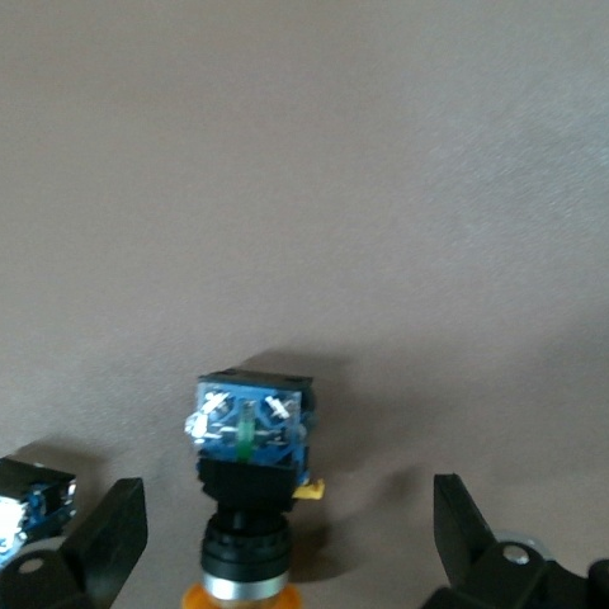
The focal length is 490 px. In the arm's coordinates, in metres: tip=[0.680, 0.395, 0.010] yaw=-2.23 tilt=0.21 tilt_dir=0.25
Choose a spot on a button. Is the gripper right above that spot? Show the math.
Button: at (248, 463)
Spot straight below the gripper: (290, 485)
Error right in the picture ≈ -0.008 m
Error up in the picture ≈ 0.012 m
Picture right, in the arm's axes = (cos(yaw), sin(yaw)) = (cos(-2.23), sin(-2.23)) = (-0.612, -0.790)
Picture up, in the arm's axes = (-sin(yaw), cos(yaw)) = (0.790, -0.612)
Move = error right · picture right + error up · picture up = -0.008 · (-0.612, -0.790) + 0.012 · (0.790, -0.612) = (0.014, -0.001) m
Goal = tip + move = (0.680, 0.395) + (0.014, -0.001) = (0.694, 0.394) m
Distance to move = √(0.014² + (-0.001)²) = 0.014 m
Lined up (within 0.02 m)? 0.014 < 0.02, so yes
